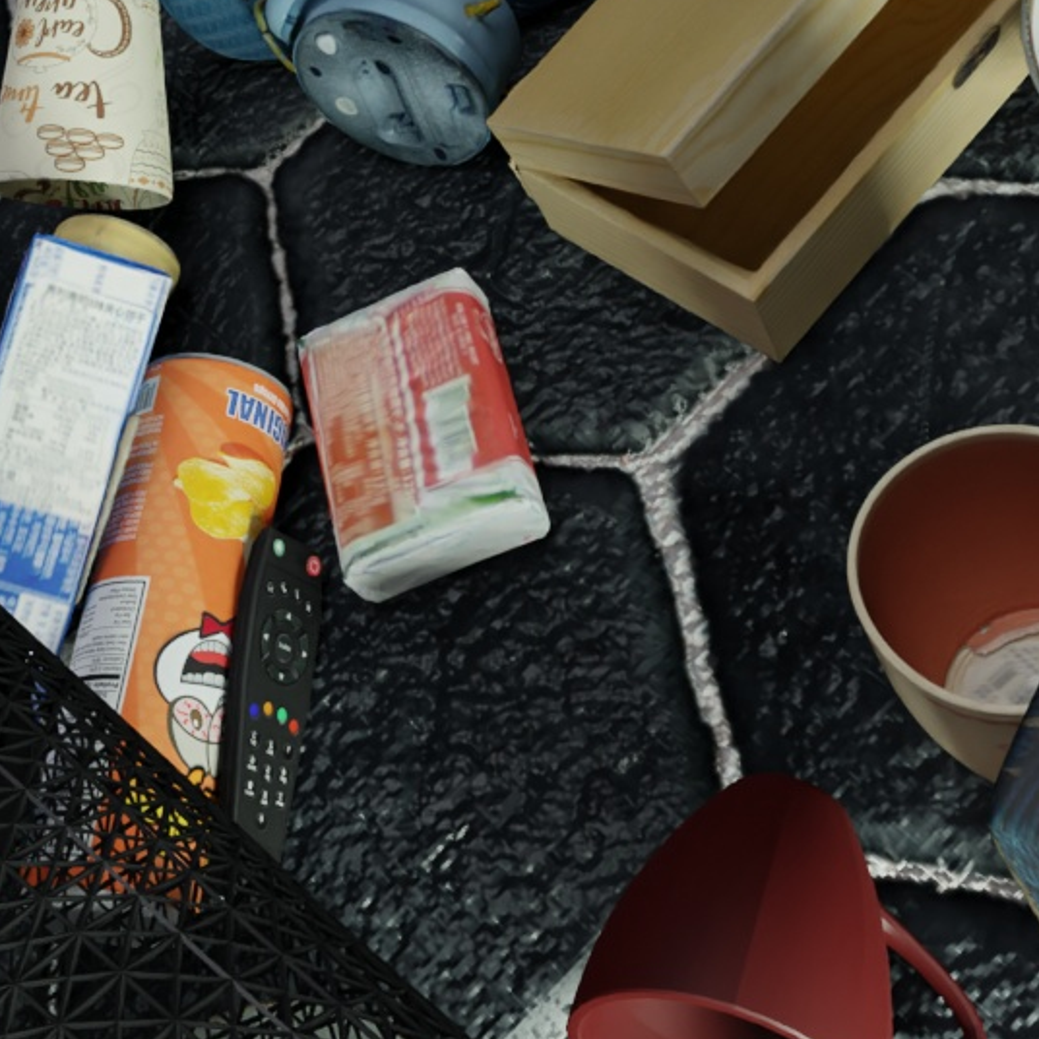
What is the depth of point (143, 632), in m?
0.624
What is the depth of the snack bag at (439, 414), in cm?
67.2
